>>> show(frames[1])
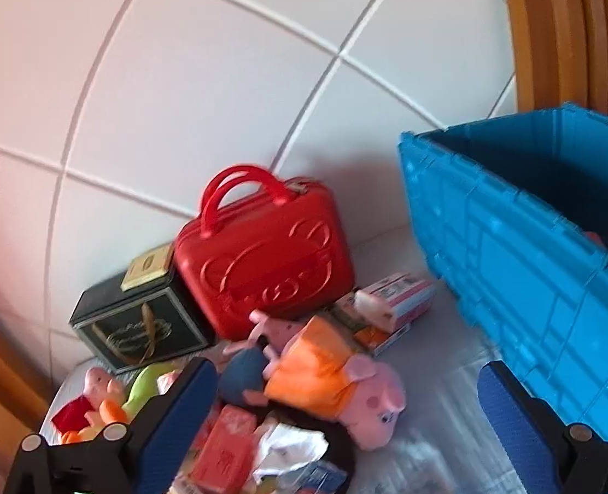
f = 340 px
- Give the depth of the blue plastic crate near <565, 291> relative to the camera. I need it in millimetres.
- 212mm
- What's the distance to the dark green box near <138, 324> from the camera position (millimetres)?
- 592mm
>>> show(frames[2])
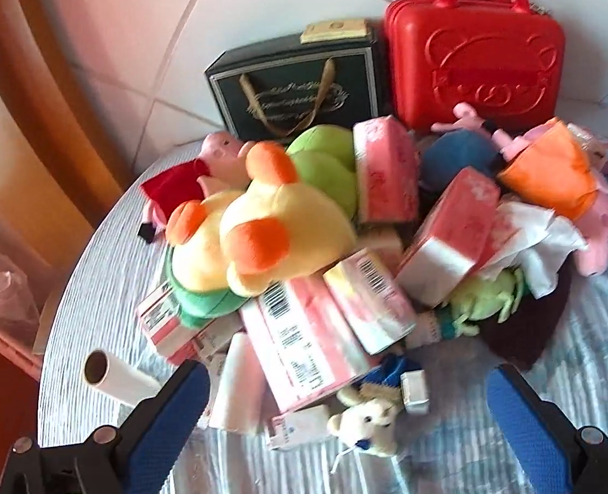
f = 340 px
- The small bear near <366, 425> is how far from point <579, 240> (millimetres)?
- 263mm
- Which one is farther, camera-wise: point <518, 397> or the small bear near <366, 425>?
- The small bear near <366, 425>
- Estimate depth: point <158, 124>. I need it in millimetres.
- 682mm
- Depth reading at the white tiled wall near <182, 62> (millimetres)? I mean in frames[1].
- 525mm
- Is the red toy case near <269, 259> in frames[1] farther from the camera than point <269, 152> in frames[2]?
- Yes
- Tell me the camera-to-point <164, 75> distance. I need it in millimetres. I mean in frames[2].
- 591mm
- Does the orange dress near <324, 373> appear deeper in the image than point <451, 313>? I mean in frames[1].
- No
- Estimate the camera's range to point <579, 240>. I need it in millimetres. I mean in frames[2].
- 239mm
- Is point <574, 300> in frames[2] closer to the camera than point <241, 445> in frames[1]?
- Yes
